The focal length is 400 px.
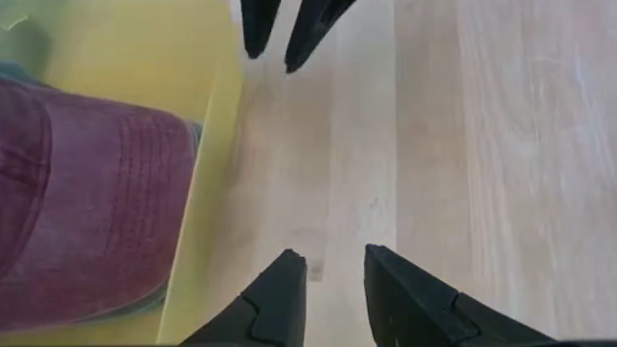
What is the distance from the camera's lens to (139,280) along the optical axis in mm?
215

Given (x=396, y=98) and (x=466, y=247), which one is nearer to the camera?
(x=466, y=247)

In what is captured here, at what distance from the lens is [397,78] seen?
0.304 meters

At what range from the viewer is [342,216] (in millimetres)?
270

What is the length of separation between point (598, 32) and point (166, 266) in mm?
346

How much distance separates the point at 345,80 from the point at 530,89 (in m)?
0.134

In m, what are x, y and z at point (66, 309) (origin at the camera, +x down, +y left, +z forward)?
(0.071, 0.126, 0.198)

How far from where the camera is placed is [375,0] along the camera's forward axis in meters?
0.332

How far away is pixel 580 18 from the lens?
0.309m

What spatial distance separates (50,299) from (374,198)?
19.9 centimetres

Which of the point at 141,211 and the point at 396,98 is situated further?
the point at 396,98

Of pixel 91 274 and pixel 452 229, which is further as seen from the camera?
pixel 452 229

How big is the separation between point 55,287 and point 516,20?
0.359 meters

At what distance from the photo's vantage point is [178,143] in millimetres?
238

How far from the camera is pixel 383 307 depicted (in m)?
0.088

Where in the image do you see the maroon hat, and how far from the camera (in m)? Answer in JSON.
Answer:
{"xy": [23, 209], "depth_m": 0.187}

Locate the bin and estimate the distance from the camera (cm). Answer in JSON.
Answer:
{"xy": [207, 147], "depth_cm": 25.4}

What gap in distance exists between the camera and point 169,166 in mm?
231

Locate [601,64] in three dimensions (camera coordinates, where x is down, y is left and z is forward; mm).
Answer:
(-79, -212, 294)
